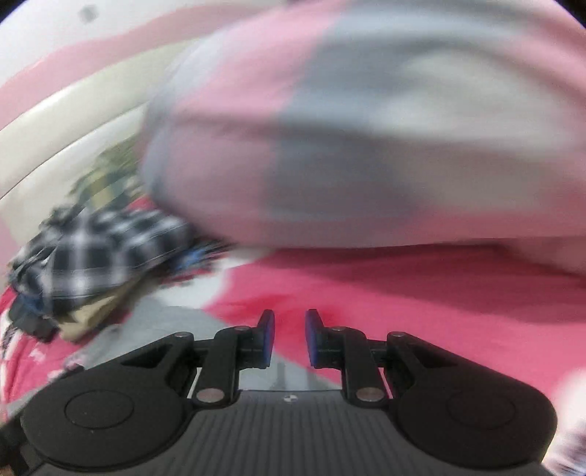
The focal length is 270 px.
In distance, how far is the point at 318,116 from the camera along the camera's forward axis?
0.562ft

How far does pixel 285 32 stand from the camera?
0.169 m

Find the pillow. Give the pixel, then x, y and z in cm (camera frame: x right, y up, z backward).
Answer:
[348,128], at (3.8, 8.1, -16.5)

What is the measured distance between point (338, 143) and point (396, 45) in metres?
0.081

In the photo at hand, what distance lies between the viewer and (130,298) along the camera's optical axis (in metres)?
0.351

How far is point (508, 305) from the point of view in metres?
0.215

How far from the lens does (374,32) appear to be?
12.8 cm

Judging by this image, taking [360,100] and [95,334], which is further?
[95,334]

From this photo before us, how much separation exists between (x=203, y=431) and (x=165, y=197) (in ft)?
1.263

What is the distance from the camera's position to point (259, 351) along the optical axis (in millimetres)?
88

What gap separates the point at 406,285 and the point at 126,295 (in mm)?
385

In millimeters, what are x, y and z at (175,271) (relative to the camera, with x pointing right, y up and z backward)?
(-169, -28, -379)

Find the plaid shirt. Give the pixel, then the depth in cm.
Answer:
(92, 256), 28.2 cm

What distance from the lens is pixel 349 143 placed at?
0.173 metres

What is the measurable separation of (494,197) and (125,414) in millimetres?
217

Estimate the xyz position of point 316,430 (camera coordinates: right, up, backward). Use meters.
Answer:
(0.005, -0.036, -0.046)

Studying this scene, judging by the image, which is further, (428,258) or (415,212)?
(428,258)

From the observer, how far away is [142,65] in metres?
0.686

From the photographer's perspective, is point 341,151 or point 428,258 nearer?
point 341,151
